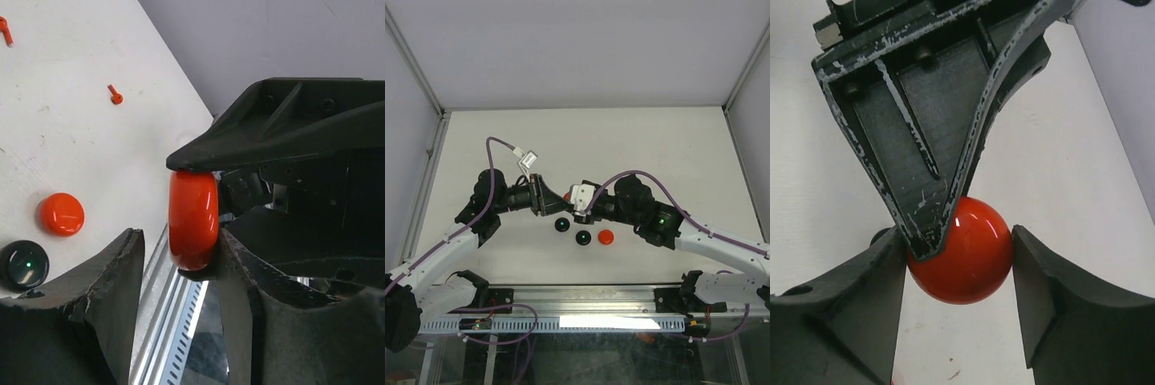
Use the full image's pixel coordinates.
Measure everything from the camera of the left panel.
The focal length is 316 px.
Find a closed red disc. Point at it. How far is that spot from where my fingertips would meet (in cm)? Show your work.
Where the fingertips would meet: pixel (177, 234), depth ~ 14.9 cm
Closed red disc: pixel (61, 213), depth ~ 33.0 cm
Forward = object depth - fingertip depth = 33.0 - 14.9 = 18.1 cm
Right of the fingertips ~ -12.2 cm
Down from the fingertips ~ 0.1 cm
Straight-line distance = sqrt(forward**2 + right**2 + down**2) = sqrt(18.1**2 + (-12.2)**2 + 0.1**2) = 21.8 cm
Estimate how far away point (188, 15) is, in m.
0.671
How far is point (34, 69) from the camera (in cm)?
38.2
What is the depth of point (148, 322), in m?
0.411
